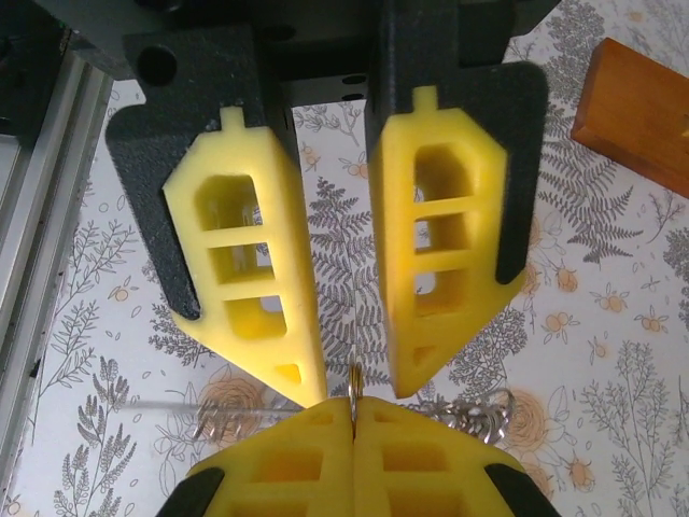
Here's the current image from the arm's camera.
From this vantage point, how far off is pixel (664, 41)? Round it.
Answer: Maybe 0.45 m.
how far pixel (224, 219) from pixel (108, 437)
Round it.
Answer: Estimated: 0.22 m.
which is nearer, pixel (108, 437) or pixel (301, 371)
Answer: It looks like pixel (301, 371) is nearer.
